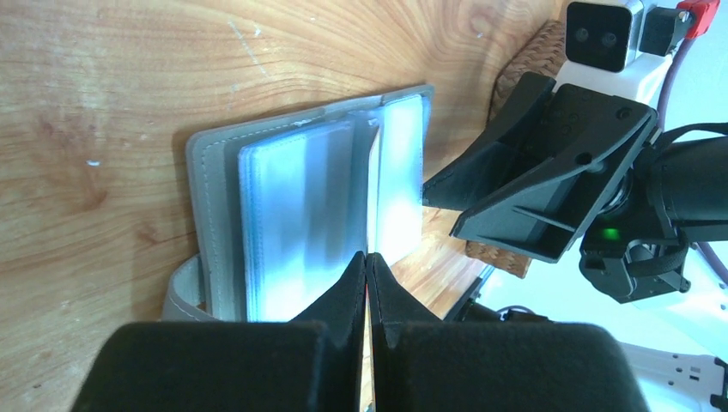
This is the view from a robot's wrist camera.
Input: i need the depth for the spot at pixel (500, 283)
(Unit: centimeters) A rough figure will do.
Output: roughly 82 centimeters
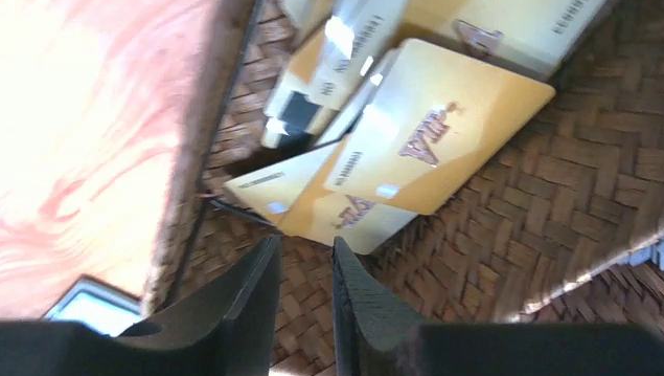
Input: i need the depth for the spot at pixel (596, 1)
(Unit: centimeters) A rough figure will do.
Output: roughly 13 centimeters
